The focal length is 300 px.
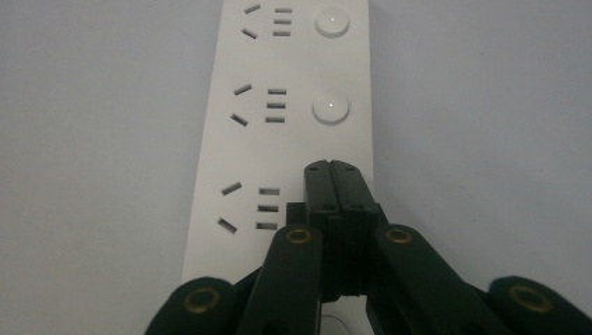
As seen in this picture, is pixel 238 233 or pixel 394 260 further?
pixel 238 233

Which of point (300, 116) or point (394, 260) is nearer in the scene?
point (394, 260)

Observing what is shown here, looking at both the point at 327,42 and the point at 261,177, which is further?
the point at 327,42

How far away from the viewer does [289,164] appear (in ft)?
0.300

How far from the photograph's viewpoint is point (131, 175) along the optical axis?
144 millimetres

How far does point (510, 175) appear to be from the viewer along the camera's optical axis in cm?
14.4

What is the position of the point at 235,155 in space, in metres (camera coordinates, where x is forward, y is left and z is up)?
(0.099, 0.019, 0.004)

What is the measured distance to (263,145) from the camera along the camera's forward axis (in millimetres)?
93

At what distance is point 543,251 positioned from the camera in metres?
0.134

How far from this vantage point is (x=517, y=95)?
0.156m

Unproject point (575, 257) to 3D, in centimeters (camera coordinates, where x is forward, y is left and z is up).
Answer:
(13.3, -12.4, -3.9)

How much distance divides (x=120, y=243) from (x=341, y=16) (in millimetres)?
139

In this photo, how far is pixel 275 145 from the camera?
0.093 meters

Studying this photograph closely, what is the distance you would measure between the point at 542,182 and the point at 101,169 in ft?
0.694

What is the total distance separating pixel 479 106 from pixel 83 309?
0.208 meters

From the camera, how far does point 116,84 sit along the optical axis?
15.9 cm

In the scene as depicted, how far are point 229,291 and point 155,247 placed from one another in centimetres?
8.9

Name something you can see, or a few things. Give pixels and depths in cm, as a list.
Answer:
- white power strip [278, 140]: 9.3 cm
